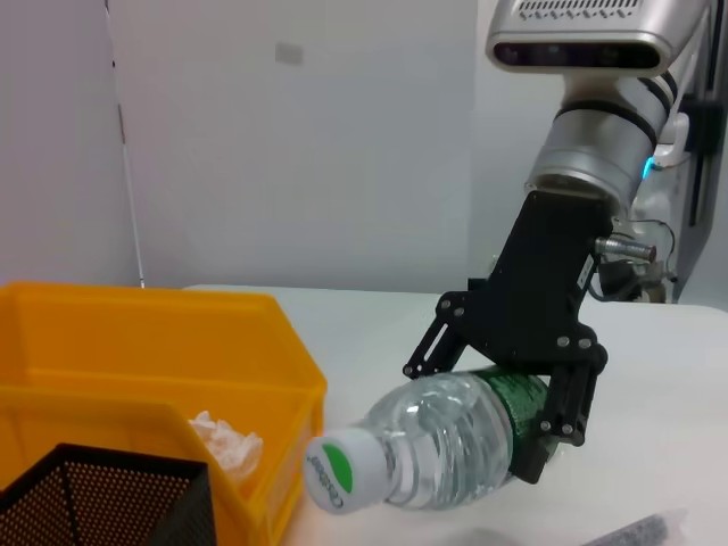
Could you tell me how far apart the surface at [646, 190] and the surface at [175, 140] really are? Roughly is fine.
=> approximately 130 centimeters
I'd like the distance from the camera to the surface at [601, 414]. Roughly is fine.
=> approximately 52 centimeters
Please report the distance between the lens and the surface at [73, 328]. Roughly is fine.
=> approximately 46 centimeters
